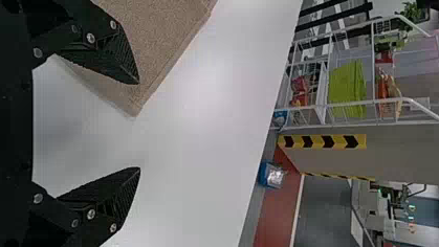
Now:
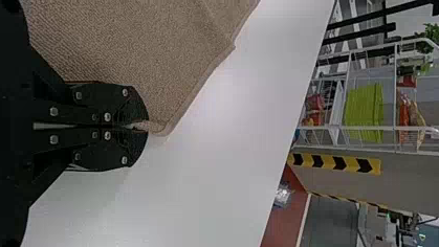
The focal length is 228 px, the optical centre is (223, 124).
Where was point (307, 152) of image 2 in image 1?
[297, 133]
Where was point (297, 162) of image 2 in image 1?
[288, 144]
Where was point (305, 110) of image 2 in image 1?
[291, 92]
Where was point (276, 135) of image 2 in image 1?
[257, 104]
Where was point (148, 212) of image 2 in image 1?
[153, 159]
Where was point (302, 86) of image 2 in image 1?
[279, 61]
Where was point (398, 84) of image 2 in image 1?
[377, 60]
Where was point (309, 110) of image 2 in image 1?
[296, 92]
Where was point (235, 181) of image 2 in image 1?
[223, 141]
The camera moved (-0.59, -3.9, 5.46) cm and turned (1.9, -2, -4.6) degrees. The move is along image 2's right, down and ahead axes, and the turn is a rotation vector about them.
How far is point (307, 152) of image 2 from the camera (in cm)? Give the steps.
Same point in image 1: (297, 133)
Lens distortion: small
With the camera's turn undone = (297, 133) rotated by (-1.9, 2, 4.6) degrees = (305, 147)
Disparity in y = 147 − 152 = -5 px, too small to triangulate
Depth ≈ 216.3 cm
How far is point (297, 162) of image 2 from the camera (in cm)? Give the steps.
Same point in image 1: (288, 144)
Lens distortion: small
With the camera's turn undone = (288, 144) rotated by (-1.9, 2, 4.6) degrees = (295, 157)
Disparity in y = 157 − 162 = -5 px, too small to triangulate
Depth ≈ 225.6 cm
